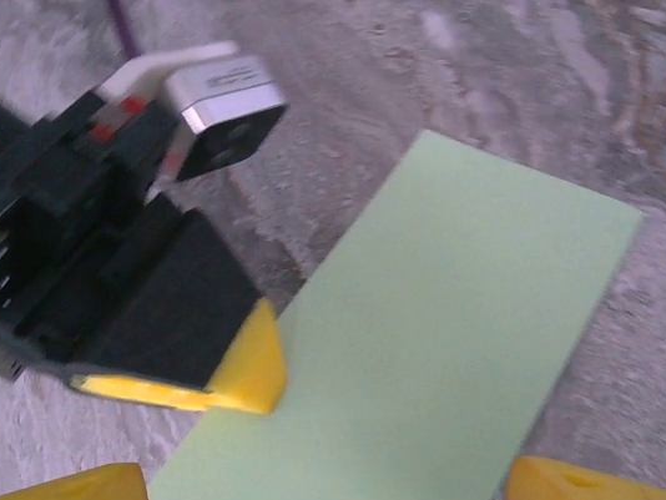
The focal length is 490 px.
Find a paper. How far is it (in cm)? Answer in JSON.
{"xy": [433, 331], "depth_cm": 19.7}
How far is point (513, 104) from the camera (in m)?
0.226
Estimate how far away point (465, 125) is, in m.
0.230
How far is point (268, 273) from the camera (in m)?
0.232
